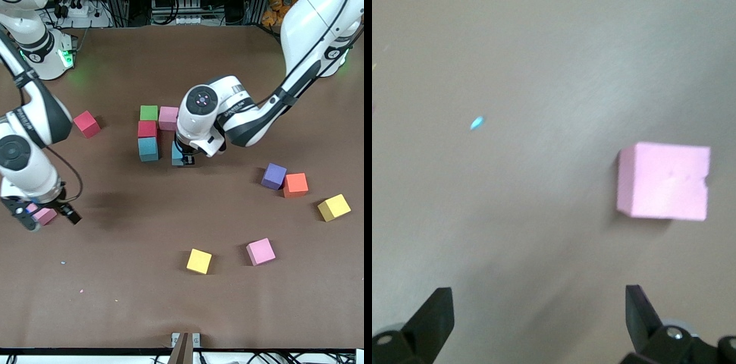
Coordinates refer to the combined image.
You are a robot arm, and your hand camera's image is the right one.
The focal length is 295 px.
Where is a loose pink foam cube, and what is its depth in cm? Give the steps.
Location: (663, 180)
Endpoints: (618, 178), (705, 183)
Apparent size = sqrt((705 - 618)^2 + (183 - 178)^2) = 87 px
Real size: about 7.6 cm
Depth = focal length * real size / apparent size = 295 * 7.6 / 87 = 25.8 cm
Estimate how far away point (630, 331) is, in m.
0.14
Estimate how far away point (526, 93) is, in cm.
28.8
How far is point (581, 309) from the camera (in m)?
0.30
